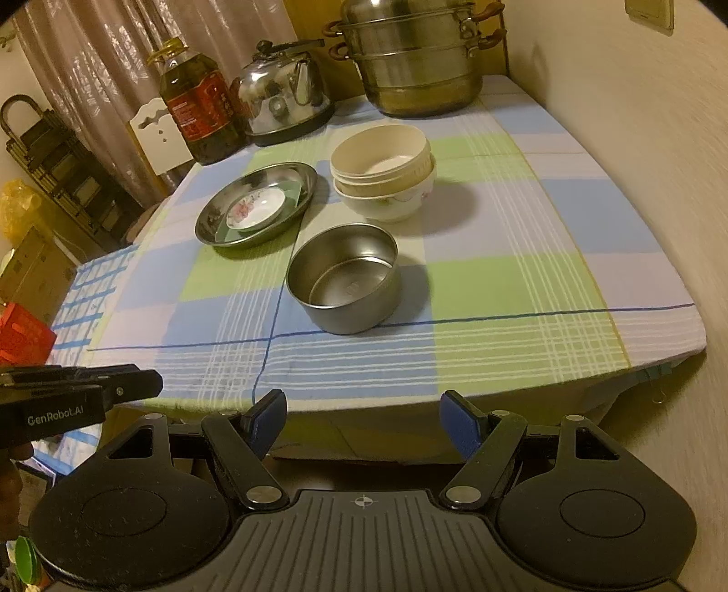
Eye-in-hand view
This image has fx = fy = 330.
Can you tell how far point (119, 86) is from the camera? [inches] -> 49.5 in
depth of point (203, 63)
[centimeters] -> 56.1 cm
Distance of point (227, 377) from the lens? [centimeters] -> 34.3 cm
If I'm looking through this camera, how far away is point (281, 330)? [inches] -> 14.2 in
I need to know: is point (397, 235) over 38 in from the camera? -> no
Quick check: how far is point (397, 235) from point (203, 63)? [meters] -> 0.656 m
